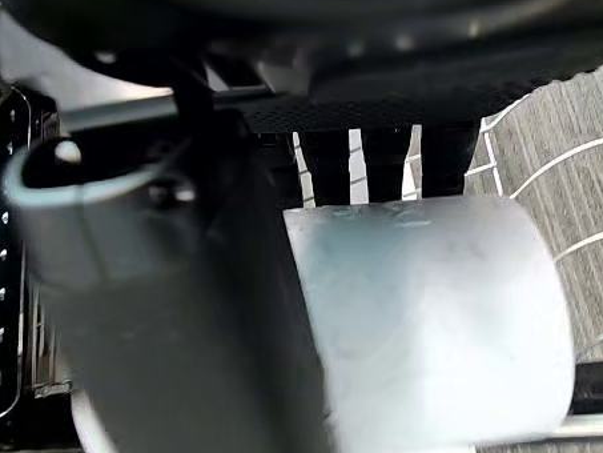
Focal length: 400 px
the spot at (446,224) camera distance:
9.8 centimeters
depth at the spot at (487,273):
9.0 centimeters
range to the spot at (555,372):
8.2 centimeters
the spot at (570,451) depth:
50.8 centimeters
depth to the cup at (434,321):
8.8 centimeters
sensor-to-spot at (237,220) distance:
5.2 centimeters
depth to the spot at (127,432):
5.4 centimeters
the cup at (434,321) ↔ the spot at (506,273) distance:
2.1 centimeters
